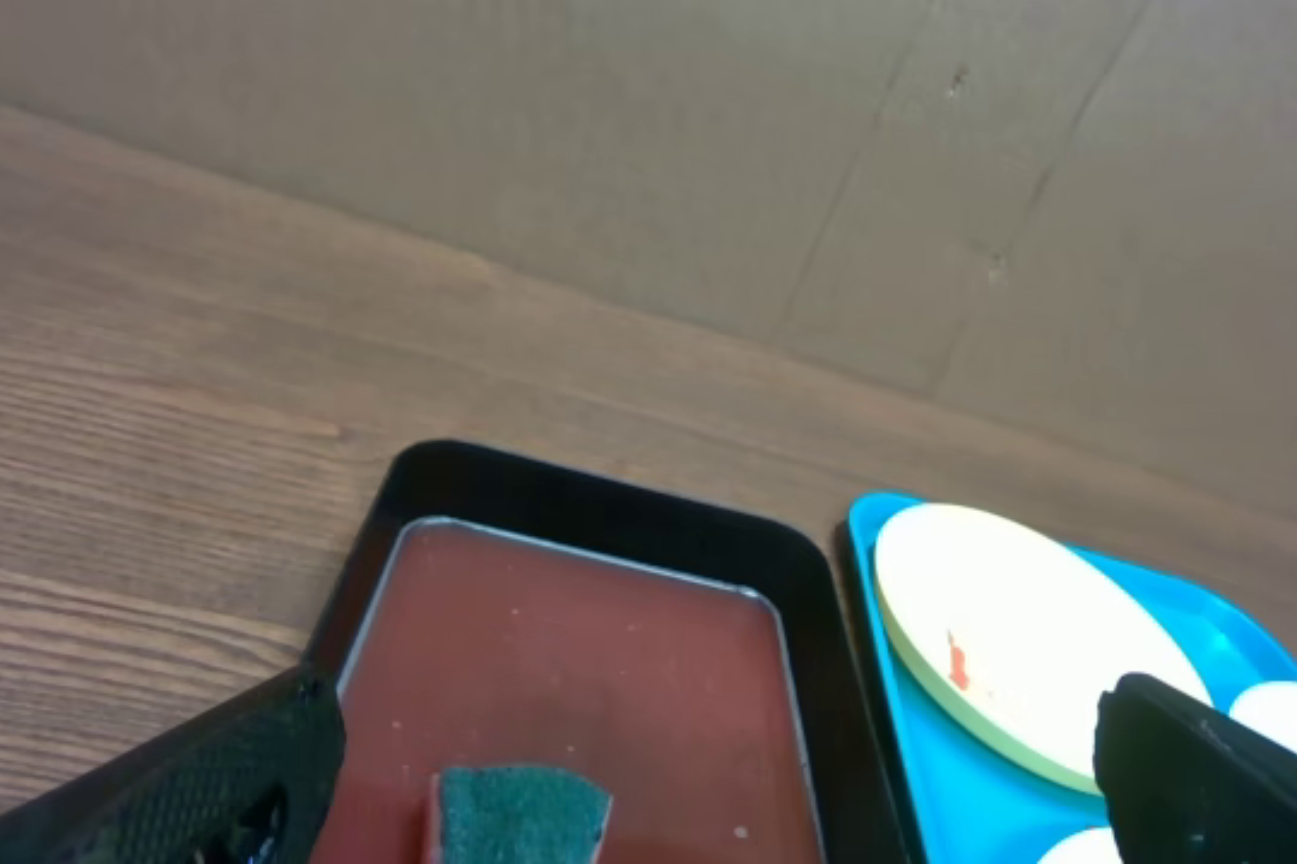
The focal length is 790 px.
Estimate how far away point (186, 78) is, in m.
0.513
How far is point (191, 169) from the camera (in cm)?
53.0
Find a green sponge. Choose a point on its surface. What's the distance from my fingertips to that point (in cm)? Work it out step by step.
Where the fingertips would meet: pixel (714, 708), depth ~ 9.5 cm
Green sponge: pixel (520, 809), depth ~ 21.0 cm
Ahead = object depth - fingertip depth = 21.0 - 9.5 = 11.5 cm
Right of the fingertips ~ -5.3 cm
Down from the fingertips ~ 6.8 cm
Straight-line distance = sqrt(ahead**2 + right**2 + down**2) = sqrt(11.5**2 + (-5.3)**2 + 6.8**2) = 14.4 cm
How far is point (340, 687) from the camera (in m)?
0.253
